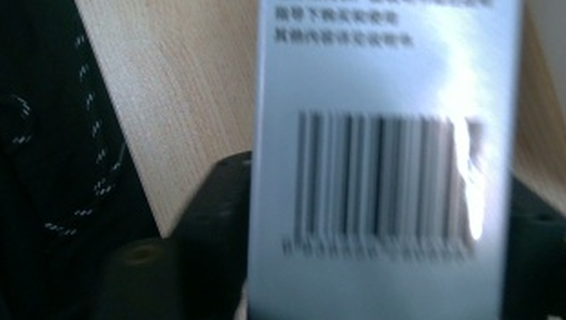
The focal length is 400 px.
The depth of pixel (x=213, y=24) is 14 centimetres.
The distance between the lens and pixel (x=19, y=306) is 18 centimetres.
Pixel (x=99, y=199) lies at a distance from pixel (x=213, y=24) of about 12 centimetres.
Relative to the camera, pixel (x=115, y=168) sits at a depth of 22 centimetres.
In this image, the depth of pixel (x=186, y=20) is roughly 14 centimetres.
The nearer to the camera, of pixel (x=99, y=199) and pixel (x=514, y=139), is pixel (x=514, y=139).
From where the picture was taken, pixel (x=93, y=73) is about 22 centimetres away.
